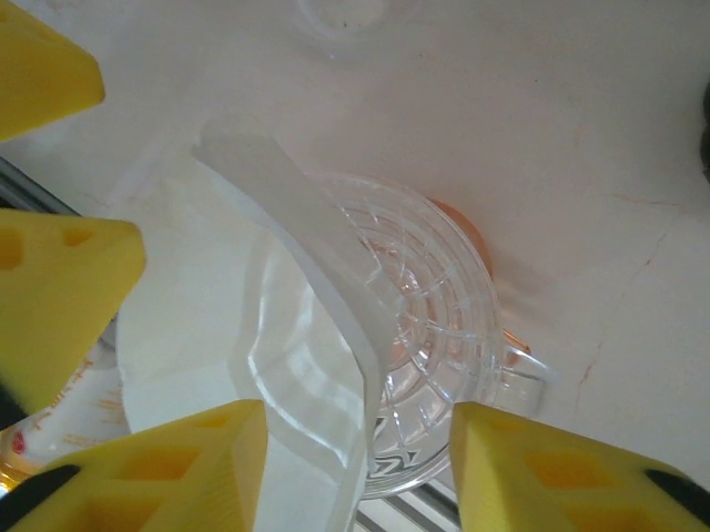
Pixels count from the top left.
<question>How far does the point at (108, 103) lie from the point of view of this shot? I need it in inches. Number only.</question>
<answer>13.9</answer>
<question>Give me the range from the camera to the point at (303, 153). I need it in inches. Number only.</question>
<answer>12.1</answer>
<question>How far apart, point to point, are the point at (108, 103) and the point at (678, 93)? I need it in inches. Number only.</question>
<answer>15.7</answer>
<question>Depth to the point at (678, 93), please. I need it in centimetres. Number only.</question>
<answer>24.0</answer>
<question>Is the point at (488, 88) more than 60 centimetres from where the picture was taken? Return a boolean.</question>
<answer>False</answer>
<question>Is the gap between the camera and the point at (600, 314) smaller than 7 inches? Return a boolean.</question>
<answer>False</answer>
